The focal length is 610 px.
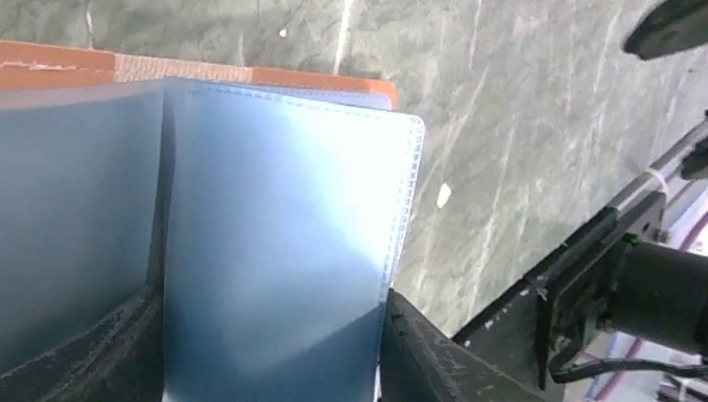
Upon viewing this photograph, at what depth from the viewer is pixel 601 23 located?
1.113 ft

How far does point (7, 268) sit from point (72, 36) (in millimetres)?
53

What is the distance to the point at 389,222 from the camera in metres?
0.131

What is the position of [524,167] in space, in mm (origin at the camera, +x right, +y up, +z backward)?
(82, 16, -305)

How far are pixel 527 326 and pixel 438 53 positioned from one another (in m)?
0.187

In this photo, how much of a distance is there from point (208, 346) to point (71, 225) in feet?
0.138

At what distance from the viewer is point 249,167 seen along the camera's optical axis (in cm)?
12.5

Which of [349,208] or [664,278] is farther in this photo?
[664,278]

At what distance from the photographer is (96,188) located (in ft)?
0.360

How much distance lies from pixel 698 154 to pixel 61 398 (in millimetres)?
107

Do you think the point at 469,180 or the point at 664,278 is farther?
the point at 664,278

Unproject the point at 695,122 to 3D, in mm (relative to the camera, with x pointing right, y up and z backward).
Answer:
(295, 67, -558)

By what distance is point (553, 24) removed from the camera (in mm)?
295

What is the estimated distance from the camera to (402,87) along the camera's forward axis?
21.4cm

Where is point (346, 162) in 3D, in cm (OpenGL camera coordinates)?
(-0.2, 0.8, -12.7)

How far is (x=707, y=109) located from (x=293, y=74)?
52.5 centimetres

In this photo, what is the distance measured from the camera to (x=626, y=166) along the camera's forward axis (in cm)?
43.1

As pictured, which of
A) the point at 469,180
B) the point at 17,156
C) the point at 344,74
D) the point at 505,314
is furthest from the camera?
the point at 505,314

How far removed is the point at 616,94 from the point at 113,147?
1.122 feet

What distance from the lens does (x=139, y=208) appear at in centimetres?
12.6

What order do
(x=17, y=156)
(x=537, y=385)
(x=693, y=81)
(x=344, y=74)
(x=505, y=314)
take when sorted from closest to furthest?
(x=17, y=156) < (x=344, y=74) < (x=505, y=314) < (x=537, y=385) < (x=693, y=81)

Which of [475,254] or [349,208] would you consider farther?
[475,254]

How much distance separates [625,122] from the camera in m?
0.406
